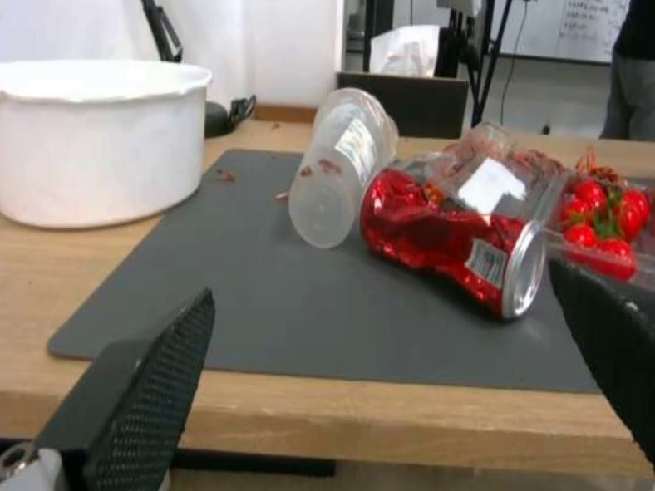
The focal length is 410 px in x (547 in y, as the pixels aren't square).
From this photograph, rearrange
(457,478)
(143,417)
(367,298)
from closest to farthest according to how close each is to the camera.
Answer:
1. (143,417)
2. (367,298)
3. (457,478)

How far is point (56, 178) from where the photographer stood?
341 mm

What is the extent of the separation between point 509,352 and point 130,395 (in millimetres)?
227

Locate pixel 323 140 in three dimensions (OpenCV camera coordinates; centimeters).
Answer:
(-0.3, -6.9, 36.0)

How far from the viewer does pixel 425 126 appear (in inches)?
28.15

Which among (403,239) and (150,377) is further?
(403,239)

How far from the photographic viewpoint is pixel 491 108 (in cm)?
274.4

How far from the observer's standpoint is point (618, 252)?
0.984ft

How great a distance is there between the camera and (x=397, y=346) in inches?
9.84

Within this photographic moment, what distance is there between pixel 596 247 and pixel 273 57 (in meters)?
0.597

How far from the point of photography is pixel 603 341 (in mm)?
91

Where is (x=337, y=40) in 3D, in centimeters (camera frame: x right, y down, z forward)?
(1.8, -28.1, 74.6)

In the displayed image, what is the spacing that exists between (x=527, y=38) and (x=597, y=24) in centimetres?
41.6

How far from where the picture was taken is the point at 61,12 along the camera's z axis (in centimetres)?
78.7

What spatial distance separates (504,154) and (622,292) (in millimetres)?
438

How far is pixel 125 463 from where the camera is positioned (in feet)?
0.247

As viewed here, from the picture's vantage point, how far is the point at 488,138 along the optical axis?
492 millimetres

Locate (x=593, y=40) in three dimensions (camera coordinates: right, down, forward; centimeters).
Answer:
(162.7, -94.4, 241.4)

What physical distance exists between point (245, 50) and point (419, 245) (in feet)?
1.962

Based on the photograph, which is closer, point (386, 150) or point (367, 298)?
point (367, 298)

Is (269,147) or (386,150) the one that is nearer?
(386,150)

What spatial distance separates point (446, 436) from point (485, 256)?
10.9 cm

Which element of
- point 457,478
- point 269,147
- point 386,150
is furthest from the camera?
point 457,478
